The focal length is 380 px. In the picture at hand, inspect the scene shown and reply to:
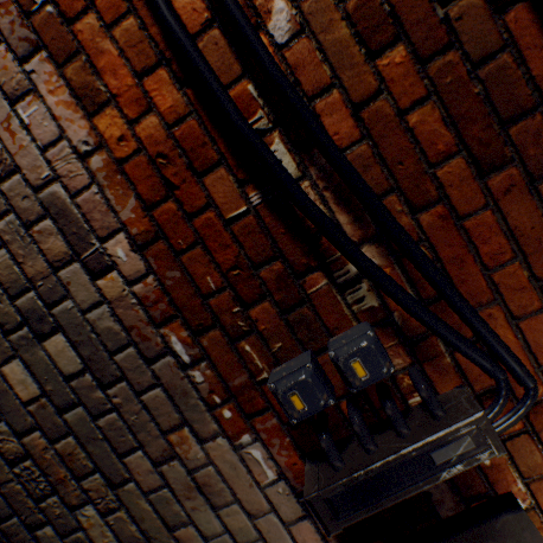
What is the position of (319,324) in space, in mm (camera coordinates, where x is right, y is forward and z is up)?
(146, 1125, -156)

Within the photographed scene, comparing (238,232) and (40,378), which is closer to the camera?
(238,232)

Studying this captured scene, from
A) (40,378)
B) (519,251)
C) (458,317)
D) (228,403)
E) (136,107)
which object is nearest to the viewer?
(519,251)

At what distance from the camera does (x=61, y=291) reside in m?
1.25

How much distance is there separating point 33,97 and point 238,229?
712 millimetres

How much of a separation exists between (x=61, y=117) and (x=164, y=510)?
4.27ft

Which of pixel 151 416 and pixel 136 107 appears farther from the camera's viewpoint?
pixel 151 416

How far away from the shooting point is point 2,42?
1.13 metres

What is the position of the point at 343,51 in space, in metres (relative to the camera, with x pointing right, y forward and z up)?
(0.19, 0.95, 0.56)

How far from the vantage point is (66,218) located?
47.2 inches

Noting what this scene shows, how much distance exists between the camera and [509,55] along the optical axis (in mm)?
839

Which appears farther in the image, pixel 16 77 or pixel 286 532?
pixel 286 532

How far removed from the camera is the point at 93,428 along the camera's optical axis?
1317 millimetres

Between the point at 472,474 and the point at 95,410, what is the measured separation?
1.21 m

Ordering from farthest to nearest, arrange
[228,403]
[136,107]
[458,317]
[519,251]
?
[228,403], [136,107], [458,317], [519,251]

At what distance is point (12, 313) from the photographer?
1285 mm

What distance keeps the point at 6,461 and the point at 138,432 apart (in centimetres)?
50

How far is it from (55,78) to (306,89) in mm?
730

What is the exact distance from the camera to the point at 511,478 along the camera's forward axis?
1.10 m

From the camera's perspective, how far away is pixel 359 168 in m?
1.01

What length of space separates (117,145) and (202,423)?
90 centimetres

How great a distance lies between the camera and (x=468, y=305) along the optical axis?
969mm

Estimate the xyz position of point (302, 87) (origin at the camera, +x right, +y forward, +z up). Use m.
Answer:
(0.09, 1.00, 0.49)
